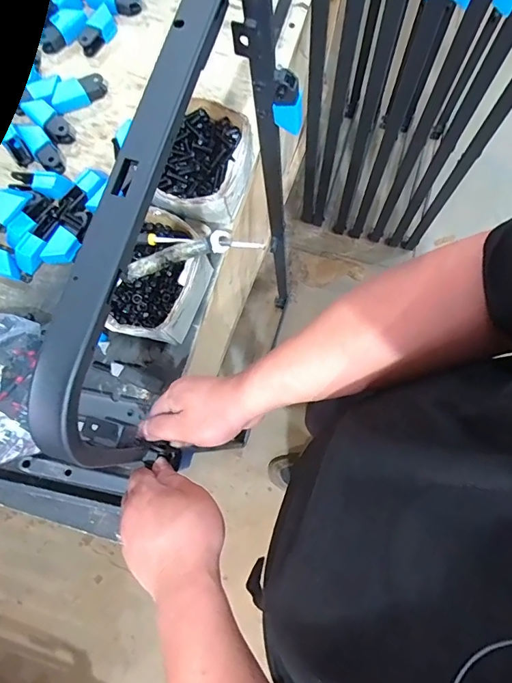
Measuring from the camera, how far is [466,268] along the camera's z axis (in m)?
0.300

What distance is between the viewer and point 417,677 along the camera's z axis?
0.197m

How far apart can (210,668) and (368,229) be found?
1339 mm

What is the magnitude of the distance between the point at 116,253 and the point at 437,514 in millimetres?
256

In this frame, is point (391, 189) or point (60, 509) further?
point (391, 189)

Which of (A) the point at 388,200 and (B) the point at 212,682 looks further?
(A) the point at 388,200

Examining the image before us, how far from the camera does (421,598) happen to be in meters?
0.217

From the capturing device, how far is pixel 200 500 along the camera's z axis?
1.252 feet

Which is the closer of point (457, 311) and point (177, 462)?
point (457, 311)

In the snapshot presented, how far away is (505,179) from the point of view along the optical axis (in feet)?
5.050

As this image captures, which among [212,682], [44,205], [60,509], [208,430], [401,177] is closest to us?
[212,682]

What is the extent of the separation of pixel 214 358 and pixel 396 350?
29.49 inches

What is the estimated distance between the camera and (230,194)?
1.891 feet

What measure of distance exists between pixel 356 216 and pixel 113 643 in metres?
1.495

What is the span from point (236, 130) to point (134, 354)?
13.90 inches

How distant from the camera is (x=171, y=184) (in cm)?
58.9

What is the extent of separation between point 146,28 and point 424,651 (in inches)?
35.94

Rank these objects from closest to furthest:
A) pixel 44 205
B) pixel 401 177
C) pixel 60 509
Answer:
pixel 60 509 → pixel 44 205 → pixel 401 177

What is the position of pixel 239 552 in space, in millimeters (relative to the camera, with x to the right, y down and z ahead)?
(-47, 620, 1234)

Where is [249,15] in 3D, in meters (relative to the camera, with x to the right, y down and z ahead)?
(-0.007, -0.350, 0.452)

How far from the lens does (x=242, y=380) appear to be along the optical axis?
0.412m

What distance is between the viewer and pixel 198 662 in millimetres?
300

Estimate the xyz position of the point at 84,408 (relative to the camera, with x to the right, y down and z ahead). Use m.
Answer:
(-0.234, 0.091, 0.576)
